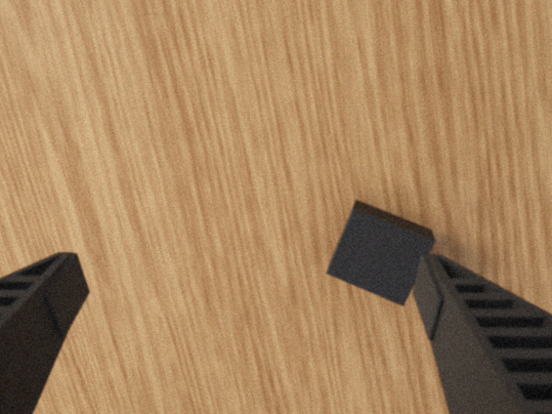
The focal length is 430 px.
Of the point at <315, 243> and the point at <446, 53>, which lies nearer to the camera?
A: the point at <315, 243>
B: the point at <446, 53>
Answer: B: the point at <446, 53>
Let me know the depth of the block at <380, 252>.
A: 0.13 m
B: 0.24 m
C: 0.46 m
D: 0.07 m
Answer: A: 0.13 m
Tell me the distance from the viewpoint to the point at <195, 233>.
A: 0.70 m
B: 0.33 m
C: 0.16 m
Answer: C: 0.16 m
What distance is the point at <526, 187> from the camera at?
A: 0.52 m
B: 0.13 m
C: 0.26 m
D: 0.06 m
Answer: B: 0.13 m
